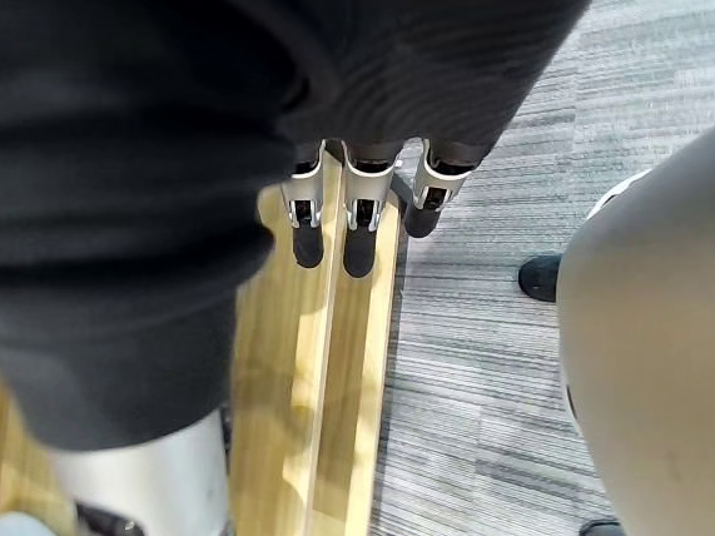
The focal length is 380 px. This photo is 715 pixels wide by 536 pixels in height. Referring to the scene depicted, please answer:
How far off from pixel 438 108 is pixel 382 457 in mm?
619

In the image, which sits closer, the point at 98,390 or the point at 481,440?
the point at 98,390

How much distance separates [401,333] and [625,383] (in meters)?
0.480

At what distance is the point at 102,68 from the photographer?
3.4 centimetres

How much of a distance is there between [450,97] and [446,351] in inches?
21.23

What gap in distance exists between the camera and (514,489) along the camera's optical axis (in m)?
0.512

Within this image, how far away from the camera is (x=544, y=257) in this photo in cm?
52.4

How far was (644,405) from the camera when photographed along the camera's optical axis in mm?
122

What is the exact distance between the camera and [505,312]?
1.780 ft

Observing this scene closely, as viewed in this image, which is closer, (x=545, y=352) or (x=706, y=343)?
(x=706, y=343)

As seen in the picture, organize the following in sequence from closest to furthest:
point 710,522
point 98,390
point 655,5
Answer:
point 98,390
point 710,522
point 655,5

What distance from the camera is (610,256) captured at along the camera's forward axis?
0.144 metres

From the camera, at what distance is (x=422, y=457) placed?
0.567 m

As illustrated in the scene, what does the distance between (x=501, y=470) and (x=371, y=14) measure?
1.967 feet

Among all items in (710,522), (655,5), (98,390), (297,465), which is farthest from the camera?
(655,5)

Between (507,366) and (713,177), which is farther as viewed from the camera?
(507,366)

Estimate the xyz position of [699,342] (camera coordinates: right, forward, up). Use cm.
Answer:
(9.4, 10.8, -2.1)

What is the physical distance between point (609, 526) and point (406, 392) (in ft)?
0.953

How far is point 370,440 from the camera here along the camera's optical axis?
0.509 metres

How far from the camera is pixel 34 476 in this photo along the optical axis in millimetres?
266

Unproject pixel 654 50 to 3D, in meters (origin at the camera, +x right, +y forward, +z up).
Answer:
(0.374, 0.503, 0.274)

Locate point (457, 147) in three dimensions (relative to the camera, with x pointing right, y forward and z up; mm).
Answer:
(26, 100, 31)

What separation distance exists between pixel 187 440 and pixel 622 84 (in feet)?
2.111
